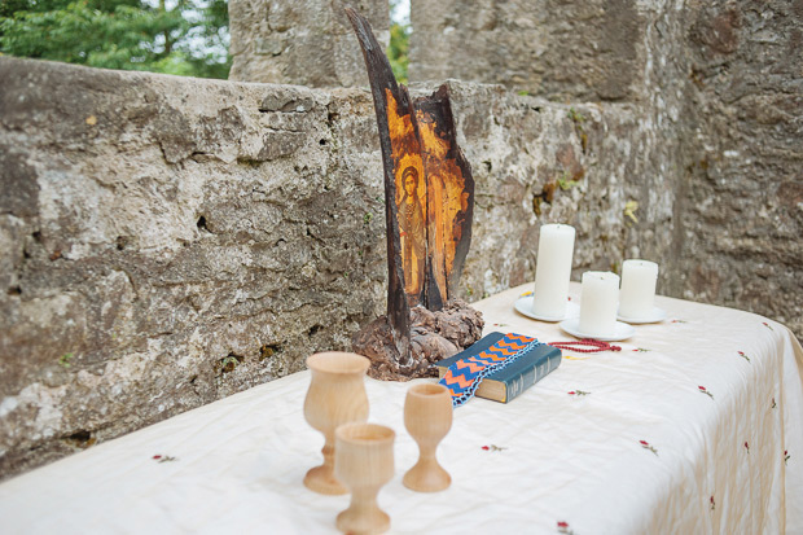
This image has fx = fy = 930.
Query: Where along the depth axis is the carved wooden cup at (333, 408), counting from the camera (meters)?
Result: 0.99 m
Query: What is the true 3D distance from the blue book at (510, 372) to the white ceramic plate at (610, 337) (meters)?
Result: 0.29 m
Query: Along the viewing direction, how far away is the blue book (meters)?
Result: 1.26 m
Query: At what distance from the camera does the white ceramic plate at (610, 337) appear (meters)?
Result: 1.48 m
Query: Where along the depth axis is the white pillar candle at (553, 271), counting from the camera (meters)?
Result: 1.59 m
Query: how far away is pixel (12, 232) from the camera in this shot
I need it in meters.
Result: 1.07 m
Query: Give me the depth of pixel (119, 214). I need it in meters.
Result: 1.16 m
Query: Taking depth into account, what's the distance between the carved wooden cup at (333, 408) and the white pillar candle at (553, 271) (meters)?
Result: 0.70 m
